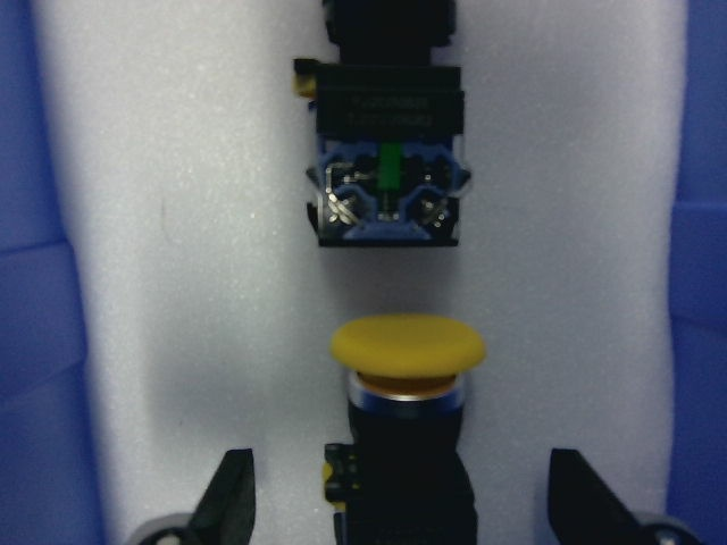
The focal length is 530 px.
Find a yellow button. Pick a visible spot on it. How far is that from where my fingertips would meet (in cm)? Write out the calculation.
Where the fingertips would meet: pixel (407, 463), depth ≈ 16.0 cm
Yellow button: pixel (387, 345), depth ≈ 13.0 cm
Ahead = object depth - fingertip depth = 13.0 - 16.0 = -3.0 cm
Right of the fingertips ≈ -0.7 cm
Down from the fingertips ≈ -4.0 cm
Straight-line distance = √(ahead² + right² + down²) = √((-3.0)² + (-0.7)² + (-4.0)²) = 5.0 cm
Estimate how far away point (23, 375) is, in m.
0.12
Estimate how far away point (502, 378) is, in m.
0.16
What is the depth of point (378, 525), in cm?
12.6
